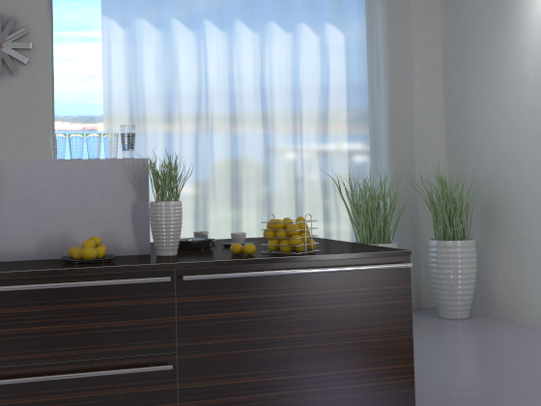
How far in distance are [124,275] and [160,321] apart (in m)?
0.25

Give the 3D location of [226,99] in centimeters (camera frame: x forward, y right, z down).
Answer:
(713, -37, -87)

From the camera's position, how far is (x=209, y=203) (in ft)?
23.5

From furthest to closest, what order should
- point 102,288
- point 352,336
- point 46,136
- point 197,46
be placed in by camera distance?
point 197,46, point 46,136, point 352,336, point 102,288

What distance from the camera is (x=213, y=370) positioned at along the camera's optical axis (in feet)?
11.8

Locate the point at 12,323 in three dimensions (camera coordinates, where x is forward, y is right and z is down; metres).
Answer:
(3.31, -1.00, 0.47)

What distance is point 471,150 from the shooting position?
7.58m

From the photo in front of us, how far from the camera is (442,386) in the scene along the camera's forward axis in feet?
16.4

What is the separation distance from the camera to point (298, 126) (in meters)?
7.40

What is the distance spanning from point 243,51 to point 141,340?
418 centimetres

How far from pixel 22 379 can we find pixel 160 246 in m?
0.87

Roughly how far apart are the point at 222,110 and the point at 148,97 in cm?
64

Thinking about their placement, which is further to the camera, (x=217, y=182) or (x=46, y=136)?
(x=217, y=182)

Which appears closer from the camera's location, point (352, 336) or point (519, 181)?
point (352, 336)

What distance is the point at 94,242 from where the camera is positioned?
12.0 feet

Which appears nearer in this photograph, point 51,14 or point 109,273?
point 109,273

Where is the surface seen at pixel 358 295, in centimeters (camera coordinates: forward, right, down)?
(382, 38, 40)

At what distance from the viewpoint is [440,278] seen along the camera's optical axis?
7220mm

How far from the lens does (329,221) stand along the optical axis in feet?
24.7

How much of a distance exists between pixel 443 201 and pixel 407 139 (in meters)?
0.71

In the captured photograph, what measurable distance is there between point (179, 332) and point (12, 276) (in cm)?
71

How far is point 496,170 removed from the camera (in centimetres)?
727

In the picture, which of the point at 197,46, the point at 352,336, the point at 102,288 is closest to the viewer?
the point at 102,288
